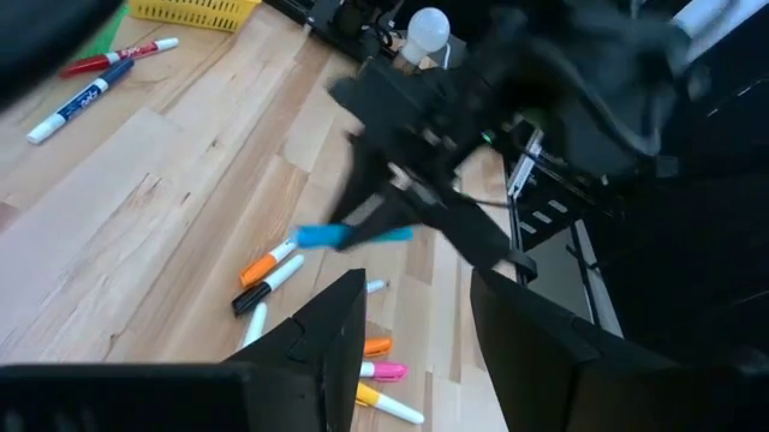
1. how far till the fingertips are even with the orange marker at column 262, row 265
Around 209 mm
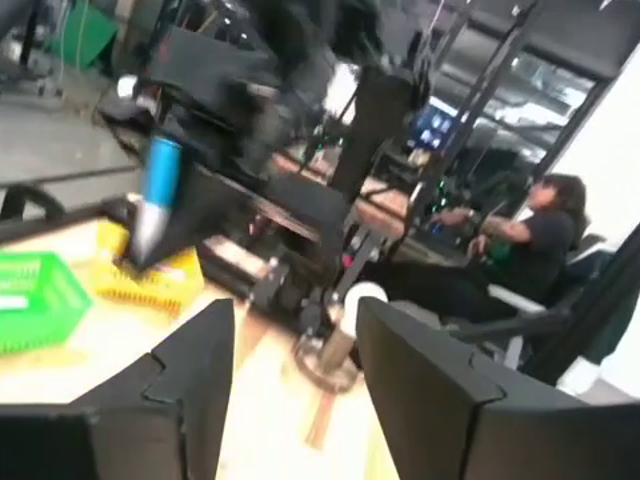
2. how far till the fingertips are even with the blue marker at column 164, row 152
Around 158 mm
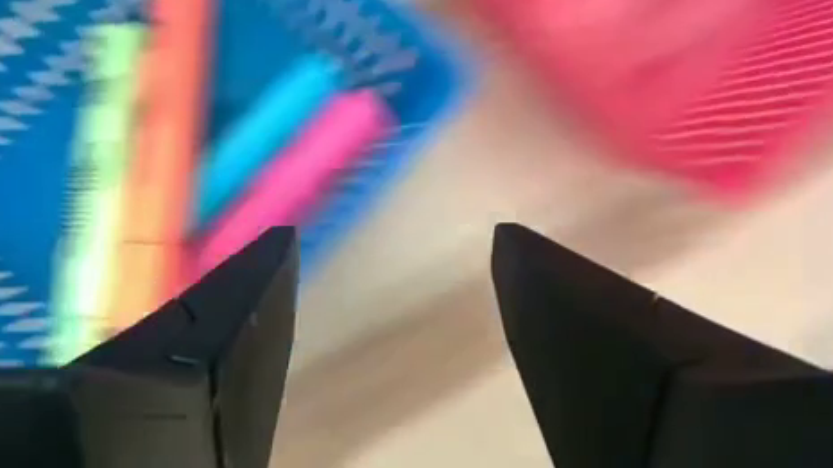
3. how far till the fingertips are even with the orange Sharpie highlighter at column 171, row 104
Around 72 mm
